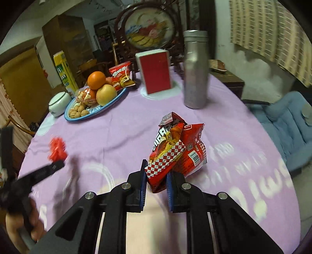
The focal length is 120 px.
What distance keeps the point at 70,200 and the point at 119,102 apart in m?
0.346

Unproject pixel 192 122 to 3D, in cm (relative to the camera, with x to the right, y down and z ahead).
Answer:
(9.0, -2.7, 29.0)

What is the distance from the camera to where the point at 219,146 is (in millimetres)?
231

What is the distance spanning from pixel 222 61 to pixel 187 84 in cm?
143.3

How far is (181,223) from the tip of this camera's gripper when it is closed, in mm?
116

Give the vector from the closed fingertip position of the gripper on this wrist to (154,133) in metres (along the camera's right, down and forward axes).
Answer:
(-0.006, -0.036, 0.154)

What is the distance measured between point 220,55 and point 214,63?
35.0 centimetres

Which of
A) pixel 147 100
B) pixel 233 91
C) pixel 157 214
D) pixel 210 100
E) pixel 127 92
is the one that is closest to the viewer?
pixel 157 214

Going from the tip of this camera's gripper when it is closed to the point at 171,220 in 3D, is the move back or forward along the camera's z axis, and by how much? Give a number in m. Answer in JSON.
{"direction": "forward", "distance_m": 0.026}

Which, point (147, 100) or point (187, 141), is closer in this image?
point (187, 141)

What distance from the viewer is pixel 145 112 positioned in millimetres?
341

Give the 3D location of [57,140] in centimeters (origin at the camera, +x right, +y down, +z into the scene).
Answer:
(-22.4, 1.6, 20.3)

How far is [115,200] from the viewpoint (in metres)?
0.062

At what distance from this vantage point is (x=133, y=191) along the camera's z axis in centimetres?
7.5

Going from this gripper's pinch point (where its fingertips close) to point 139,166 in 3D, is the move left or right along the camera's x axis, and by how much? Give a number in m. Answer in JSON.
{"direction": "left", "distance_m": 0.034}

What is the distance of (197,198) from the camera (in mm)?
63

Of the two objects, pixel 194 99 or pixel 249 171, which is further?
pixel 194 99

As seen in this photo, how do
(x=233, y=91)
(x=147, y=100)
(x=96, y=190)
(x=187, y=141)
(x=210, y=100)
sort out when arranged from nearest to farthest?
(x=187, y=141)
(x=96, y=190)
(x=210, y=100)
(x=147, y=100)
(x=233, y=91)

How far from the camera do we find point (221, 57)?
116.7cm

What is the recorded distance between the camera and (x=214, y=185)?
18.0 centimetres

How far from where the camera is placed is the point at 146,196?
0.618ft

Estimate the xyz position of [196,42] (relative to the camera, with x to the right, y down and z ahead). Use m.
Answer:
(0.089, -0.201, 0.199)

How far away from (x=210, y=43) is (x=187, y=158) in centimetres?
172.4

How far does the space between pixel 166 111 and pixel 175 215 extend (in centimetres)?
26.0

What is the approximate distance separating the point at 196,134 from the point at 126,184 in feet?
0.326

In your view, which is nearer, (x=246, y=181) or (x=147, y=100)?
(x=246, y=181)

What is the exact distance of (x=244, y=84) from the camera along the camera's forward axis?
94.0cm
